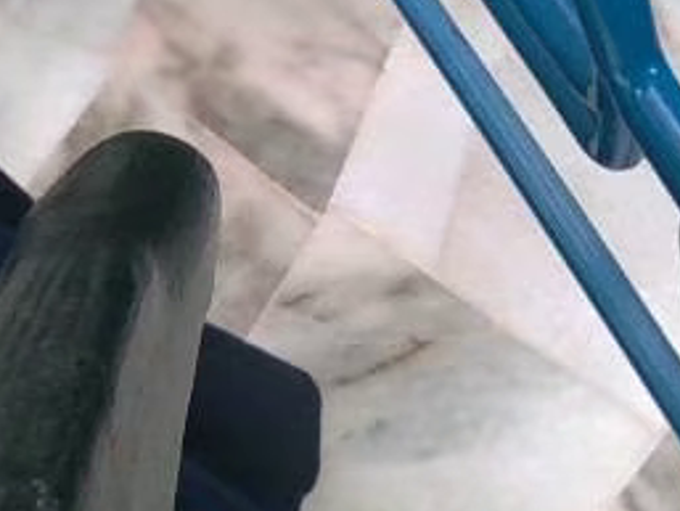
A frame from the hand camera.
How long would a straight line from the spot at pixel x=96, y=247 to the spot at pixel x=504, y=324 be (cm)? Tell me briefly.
Just about 69.4 cm.

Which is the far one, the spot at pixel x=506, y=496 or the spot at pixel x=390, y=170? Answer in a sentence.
My answer is the spot at pixel x=390, y=170.

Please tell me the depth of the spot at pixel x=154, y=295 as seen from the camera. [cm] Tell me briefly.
7.7 cm or so.

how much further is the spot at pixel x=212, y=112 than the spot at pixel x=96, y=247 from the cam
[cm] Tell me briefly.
81.4 cm farther.

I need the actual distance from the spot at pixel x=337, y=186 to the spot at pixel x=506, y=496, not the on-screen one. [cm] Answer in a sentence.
It comes to 27.3 cm.

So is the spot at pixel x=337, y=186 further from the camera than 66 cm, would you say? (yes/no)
Yes

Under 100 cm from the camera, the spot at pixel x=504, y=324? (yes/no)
Yes

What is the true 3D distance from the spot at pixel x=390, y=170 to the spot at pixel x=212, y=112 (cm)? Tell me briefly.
~16.8 cm

